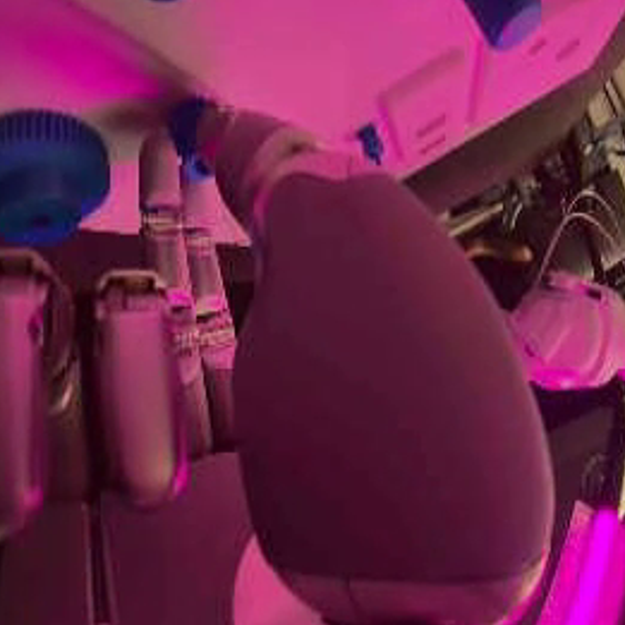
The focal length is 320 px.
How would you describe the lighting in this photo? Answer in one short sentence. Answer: The scene is lit with a strong pink-magenta light that tints nearly everything, and the image is a little soft.
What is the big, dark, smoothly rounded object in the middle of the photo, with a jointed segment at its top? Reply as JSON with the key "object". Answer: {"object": "part of a robotic hand, probably the thumb"}
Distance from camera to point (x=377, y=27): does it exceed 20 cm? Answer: No
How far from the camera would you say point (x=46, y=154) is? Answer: 8.1 cm
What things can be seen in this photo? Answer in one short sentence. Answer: A robotic hand with jointed fingers, a ridged blue knob-like part, a few other blue parts, a pale panel and a cluttered background with a rounded pale object are in view.
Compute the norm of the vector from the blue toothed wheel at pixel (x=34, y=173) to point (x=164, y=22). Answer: 6.4 cm
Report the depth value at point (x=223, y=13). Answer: 7.6 cm
